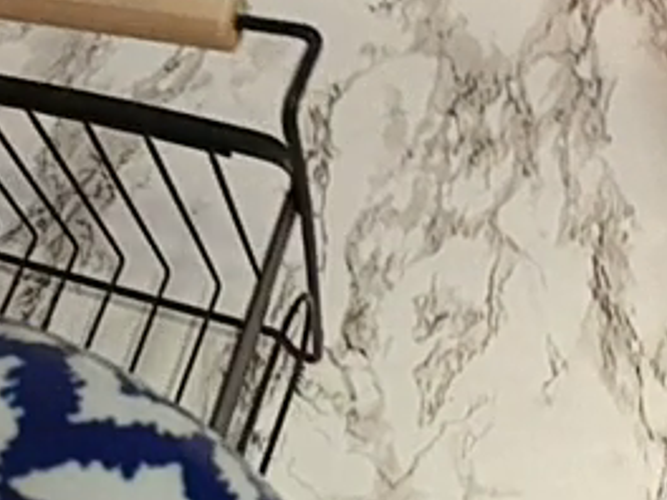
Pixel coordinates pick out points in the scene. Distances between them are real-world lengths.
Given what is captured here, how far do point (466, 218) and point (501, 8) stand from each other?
0.15 meters

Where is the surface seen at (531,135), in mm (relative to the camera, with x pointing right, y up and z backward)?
(107, 62, -449)

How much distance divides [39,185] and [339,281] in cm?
18.3

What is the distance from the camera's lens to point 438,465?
370 millimetres

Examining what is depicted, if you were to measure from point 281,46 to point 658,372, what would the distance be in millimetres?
280

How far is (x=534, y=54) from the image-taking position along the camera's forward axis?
476 millimetres

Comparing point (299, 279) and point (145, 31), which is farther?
point (299, 279)

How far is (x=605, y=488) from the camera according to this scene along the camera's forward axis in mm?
357

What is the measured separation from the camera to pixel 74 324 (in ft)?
1.38

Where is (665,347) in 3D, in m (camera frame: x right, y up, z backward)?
(0.158, -0.047, -0.385)

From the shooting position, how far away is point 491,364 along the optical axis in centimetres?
39.0

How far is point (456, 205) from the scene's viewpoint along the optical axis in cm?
43.2

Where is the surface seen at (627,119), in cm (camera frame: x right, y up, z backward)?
(16.2, 7.2, -44.9)

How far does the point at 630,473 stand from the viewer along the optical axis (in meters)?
0.36

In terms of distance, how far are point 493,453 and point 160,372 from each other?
0.530 ft

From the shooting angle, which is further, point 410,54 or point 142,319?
point 410,54

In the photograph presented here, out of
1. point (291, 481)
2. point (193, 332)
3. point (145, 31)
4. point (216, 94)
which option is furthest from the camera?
point (216, 94)

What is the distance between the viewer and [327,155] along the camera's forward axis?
45.5cm

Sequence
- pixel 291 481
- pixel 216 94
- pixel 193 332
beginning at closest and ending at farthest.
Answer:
pixel 291 481 < pixel 193 332 < pixel 216 94

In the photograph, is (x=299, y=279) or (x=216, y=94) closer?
(x=299, y=279)

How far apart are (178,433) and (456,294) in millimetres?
340

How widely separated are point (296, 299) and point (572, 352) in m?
0.13

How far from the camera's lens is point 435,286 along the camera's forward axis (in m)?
0.41
